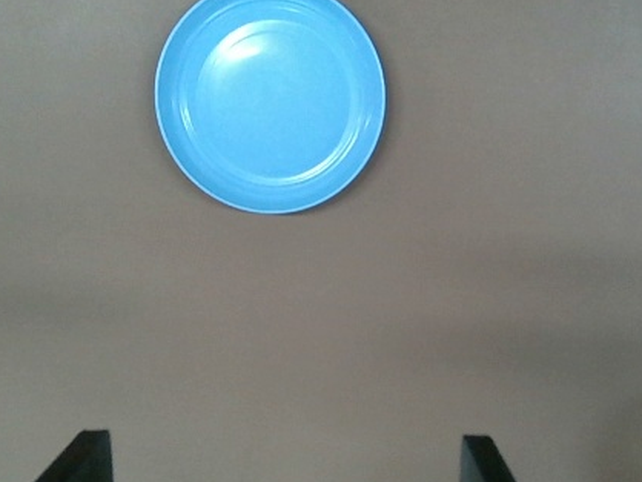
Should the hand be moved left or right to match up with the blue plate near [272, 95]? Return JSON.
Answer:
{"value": "left"}
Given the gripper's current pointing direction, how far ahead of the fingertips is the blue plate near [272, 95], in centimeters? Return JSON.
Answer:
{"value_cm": 38.2}
